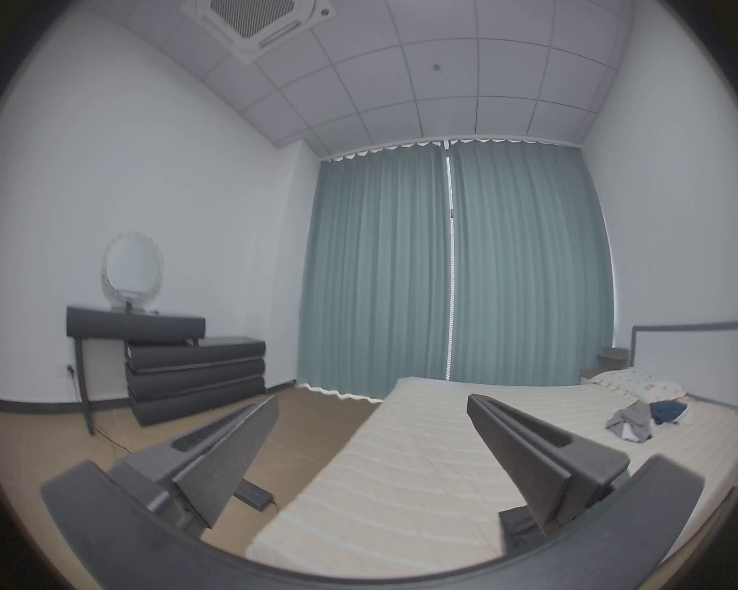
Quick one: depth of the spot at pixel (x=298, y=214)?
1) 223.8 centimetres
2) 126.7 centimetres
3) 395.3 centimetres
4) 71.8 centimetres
1
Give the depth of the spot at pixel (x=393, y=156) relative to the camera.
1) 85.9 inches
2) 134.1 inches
1
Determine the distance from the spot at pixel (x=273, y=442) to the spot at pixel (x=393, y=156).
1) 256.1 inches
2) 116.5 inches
2
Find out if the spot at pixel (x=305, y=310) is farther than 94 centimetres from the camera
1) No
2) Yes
2
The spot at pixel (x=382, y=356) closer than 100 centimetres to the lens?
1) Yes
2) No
2
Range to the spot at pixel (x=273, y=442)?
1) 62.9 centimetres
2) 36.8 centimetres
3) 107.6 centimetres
3
